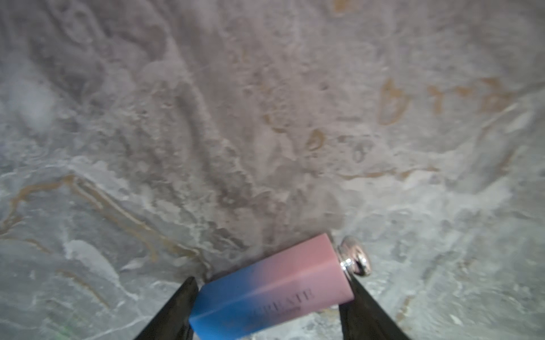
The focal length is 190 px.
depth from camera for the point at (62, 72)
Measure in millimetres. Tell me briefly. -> Roughly 67 millimetres.
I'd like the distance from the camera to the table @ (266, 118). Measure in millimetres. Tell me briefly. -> About 75 millimetres.
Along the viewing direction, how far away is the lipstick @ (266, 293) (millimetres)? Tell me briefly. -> About 77 millimetres from the camera.
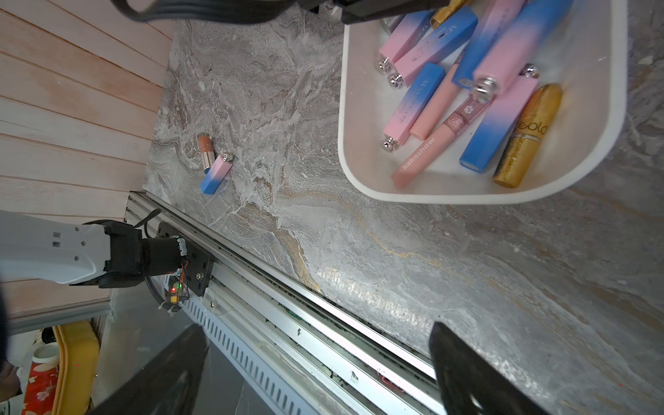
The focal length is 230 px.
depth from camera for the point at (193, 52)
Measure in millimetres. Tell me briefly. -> Roughly 513 millimetres.
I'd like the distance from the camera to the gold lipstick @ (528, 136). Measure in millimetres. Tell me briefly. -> About 175 millimetres.
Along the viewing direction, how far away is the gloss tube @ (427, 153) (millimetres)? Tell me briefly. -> About 217 millimetres from the camera.
